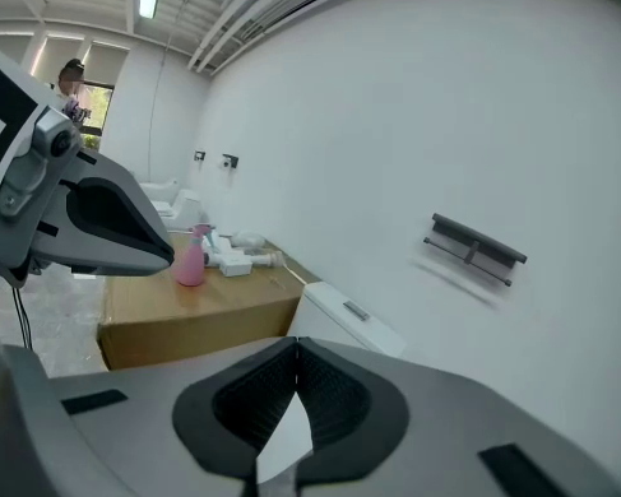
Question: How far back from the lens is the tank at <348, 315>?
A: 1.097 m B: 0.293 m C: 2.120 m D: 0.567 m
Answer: D

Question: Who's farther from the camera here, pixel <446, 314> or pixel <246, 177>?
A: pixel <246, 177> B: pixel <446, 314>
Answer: A

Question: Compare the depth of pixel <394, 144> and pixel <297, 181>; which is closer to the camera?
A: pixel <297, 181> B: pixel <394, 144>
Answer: B

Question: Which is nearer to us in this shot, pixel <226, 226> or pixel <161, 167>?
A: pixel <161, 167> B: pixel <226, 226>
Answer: B

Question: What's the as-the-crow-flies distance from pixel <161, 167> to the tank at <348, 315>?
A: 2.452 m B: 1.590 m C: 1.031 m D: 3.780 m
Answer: D

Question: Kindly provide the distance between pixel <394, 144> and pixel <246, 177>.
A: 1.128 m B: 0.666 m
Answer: A

